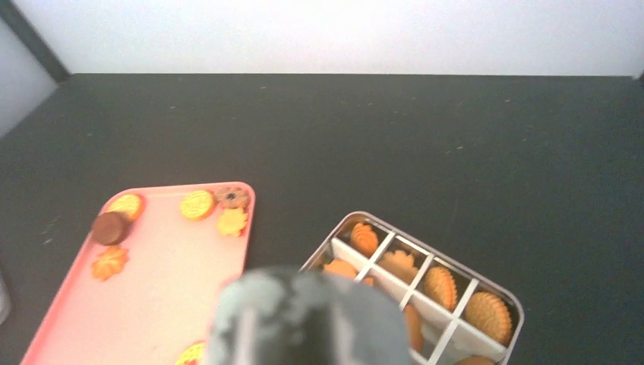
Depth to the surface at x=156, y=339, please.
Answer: The surface at x=156, y=339 sits about 13.5in away.
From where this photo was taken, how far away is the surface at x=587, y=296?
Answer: About 12.6in.
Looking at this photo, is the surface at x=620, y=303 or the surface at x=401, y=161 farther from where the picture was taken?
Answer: The surface at x=401, y=161 is deeper.
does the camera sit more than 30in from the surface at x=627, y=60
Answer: No.
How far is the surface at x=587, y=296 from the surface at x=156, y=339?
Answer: Straight line: 17.3in.
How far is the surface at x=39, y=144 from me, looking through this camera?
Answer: Depth: 23.5in.
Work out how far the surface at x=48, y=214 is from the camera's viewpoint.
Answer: Estimated at 18.9in.
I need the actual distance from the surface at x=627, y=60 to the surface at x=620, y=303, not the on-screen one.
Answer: It's about 17.4in.
